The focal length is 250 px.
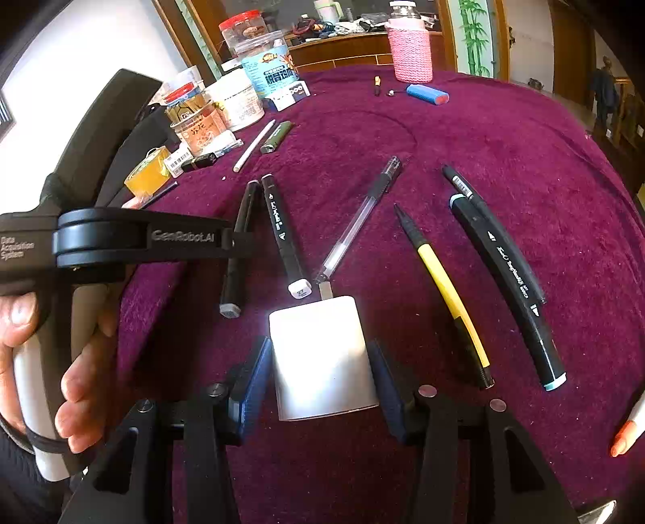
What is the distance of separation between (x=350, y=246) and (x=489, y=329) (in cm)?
10.8

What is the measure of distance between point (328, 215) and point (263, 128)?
273mm

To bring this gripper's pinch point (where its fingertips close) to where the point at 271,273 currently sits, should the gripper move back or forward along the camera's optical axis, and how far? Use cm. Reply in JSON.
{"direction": "forward", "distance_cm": 5.0}

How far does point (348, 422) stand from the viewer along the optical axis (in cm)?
11.3

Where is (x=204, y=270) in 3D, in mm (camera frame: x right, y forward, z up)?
(-100, 203, 6)

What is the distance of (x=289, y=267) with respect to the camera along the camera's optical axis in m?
0.161

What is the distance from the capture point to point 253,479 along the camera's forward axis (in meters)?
0.104

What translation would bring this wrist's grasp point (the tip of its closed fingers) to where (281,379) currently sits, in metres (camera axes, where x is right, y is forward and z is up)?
(-0.018, -0.023, -0.010)

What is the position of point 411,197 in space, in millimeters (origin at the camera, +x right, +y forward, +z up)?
(76, 183, 65)

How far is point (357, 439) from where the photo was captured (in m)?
0.107

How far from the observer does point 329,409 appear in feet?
0.313

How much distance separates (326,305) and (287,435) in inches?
3.04

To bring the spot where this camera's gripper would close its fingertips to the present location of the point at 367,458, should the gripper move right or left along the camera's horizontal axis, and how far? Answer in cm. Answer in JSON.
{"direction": "right", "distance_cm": 2.4}

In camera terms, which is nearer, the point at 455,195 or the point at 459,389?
the point at 459,389

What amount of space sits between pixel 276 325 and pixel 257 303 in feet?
0.168

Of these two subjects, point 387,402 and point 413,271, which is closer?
point 387,402

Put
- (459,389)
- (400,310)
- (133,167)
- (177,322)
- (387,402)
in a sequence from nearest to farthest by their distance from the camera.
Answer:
(387,402)
(459,389)
(400,310)
(177,322)
(133,167)

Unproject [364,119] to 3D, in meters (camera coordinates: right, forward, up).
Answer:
(0.062, 0.281, 0.213)

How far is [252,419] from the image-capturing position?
7.4cm

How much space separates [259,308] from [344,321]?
7.6cm

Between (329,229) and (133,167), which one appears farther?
(133,167)

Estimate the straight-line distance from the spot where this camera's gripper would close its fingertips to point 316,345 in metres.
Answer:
0.021

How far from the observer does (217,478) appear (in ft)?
0.130

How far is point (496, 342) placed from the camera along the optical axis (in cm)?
11.0

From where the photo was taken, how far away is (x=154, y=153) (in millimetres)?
377

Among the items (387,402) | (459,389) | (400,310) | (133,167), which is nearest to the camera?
(387,402)

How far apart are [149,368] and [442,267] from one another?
23.6 centimetres
